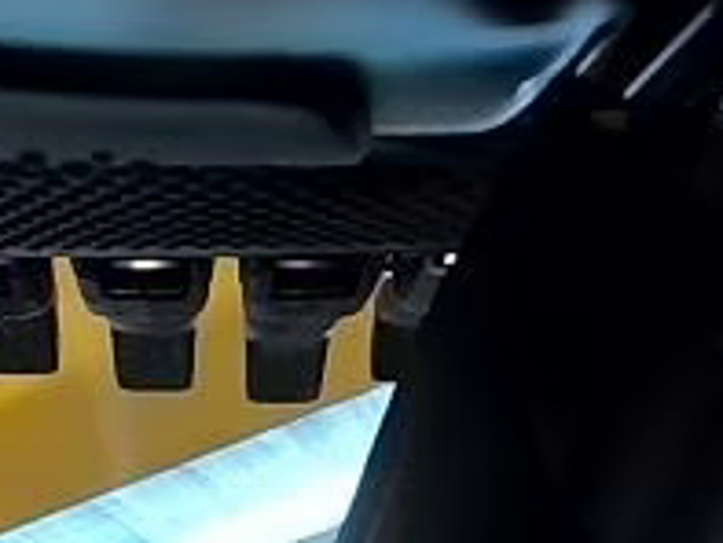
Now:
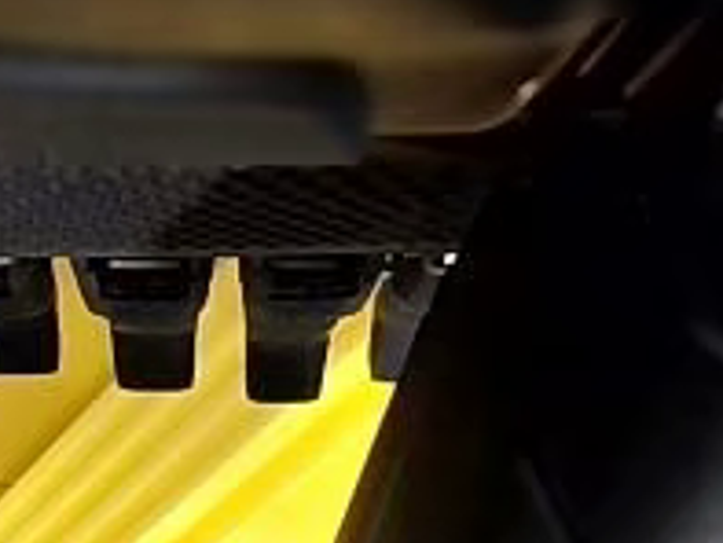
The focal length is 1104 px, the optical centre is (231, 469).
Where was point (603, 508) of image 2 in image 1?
on the gripper
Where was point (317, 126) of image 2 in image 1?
on the gripper
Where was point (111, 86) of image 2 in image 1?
on the gripper
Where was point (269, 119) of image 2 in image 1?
on the gripper
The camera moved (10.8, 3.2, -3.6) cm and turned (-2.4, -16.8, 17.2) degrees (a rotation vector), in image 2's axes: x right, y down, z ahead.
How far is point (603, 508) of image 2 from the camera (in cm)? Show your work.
Same point in image 1: it moves with the camera, so can't triangulate
Depth: about 5.9 cm
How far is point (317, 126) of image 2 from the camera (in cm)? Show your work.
Same point in image 1: it moves with the camera, so can't triangulate
Depth: about 5.9 cm
